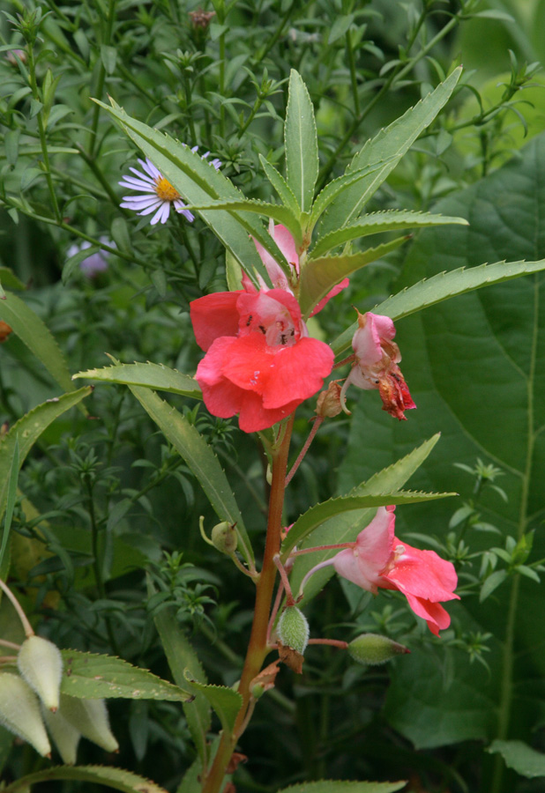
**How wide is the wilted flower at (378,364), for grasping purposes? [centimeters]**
1.5 centimeters

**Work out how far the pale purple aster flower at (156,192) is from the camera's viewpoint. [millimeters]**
367 millimeters

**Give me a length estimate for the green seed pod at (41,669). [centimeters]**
2.1 centimeters

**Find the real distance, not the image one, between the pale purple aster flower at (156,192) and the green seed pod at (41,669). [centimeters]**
15.2 centimeters

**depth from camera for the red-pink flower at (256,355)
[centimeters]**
29.3 centimeters

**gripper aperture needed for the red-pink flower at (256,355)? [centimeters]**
3.5 centimeters

